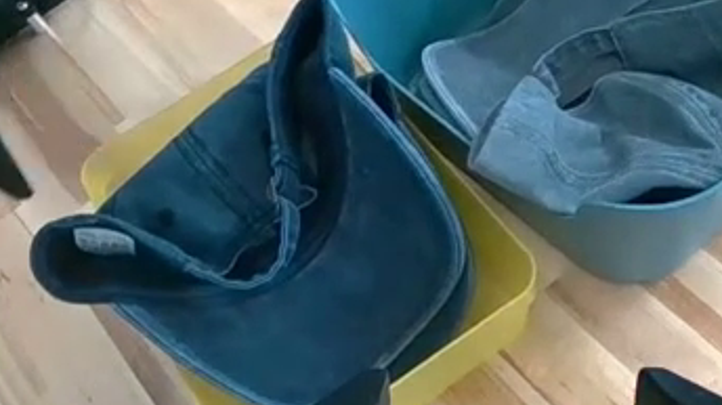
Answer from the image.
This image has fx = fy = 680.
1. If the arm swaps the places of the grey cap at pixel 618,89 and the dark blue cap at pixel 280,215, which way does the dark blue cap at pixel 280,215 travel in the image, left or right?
Right.
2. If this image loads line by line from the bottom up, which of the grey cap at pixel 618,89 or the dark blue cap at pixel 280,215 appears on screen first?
The dark blue cap.
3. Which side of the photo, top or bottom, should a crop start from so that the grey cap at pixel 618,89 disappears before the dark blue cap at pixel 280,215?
Top.
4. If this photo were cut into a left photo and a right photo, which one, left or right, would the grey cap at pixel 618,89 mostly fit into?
Right.
